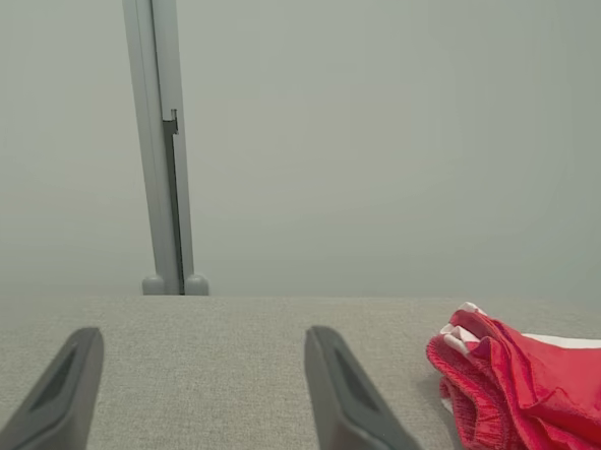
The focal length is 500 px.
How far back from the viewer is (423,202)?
2.621 feet

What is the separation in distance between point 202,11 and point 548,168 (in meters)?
0.52

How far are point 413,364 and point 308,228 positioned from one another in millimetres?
433

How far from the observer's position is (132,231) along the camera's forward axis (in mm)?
790

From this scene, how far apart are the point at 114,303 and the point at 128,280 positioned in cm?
36.9

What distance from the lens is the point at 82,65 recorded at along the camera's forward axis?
703mm

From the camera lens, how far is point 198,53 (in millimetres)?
711

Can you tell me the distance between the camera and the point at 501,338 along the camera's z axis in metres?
0.32

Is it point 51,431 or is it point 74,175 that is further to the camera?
point 74,175

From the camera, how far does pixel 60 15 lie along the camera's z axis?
2.232ft

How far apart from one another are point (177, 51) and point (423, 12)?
32.2cm

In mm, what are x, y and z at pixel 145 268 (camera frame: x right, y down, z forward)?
(-262, 71, 815)

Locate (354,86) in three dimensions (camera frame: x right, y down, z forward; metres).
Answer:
(0.066, -0.186, 0.739)

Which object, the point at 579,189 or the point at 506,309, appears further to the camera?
the point at 579,189

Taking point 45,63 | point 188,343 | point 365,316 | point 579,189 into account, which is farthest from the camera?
point 579,189

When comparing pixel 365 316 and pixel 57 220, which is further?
pixel 57 220

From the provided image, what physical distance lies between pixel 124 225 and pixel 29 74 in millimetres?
260

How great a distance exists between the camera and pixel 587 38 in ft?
2.42

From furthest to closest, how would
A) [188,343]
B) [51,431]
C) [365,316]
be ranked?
[365,316], [188,343], [51,431]

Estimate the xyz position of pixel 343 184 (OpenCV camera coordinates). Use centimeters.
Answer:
(5.7, -5.9, 78.3)

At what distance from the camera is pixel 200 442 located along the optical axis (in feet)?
0.94

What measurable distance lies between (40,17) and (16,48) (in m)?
0.06

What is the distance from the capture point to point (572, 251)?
836 millimetres
